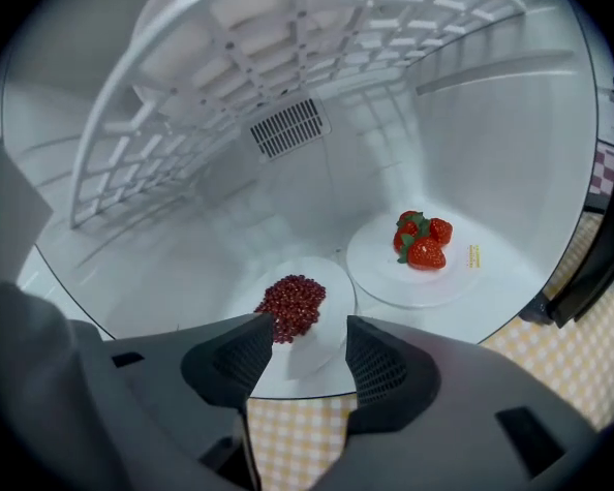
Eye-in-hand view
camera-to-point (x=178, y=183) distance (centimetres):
18.5
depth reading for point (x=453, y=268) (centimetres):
11.5
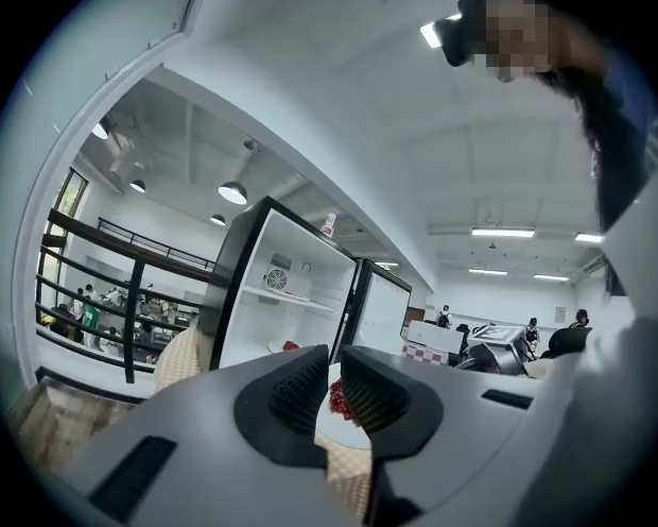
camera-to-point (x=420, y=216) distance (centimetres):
357.2
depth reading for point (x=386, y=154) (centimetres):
234.8
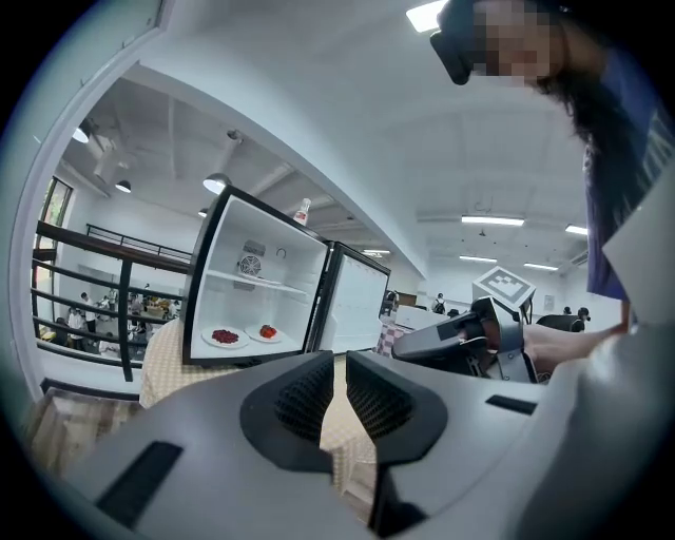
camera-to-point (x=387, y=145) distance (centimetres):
230.1
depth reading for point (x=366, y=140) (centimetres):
207.9
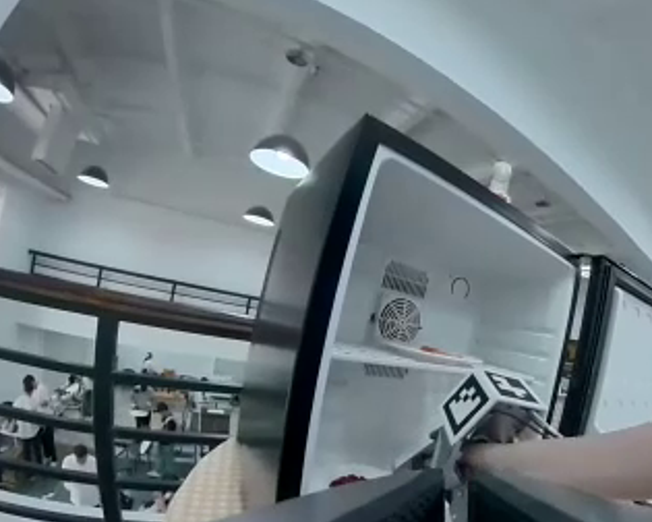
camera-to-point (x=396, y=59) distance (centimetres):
130.5
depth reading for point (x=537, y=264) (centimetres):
41.8
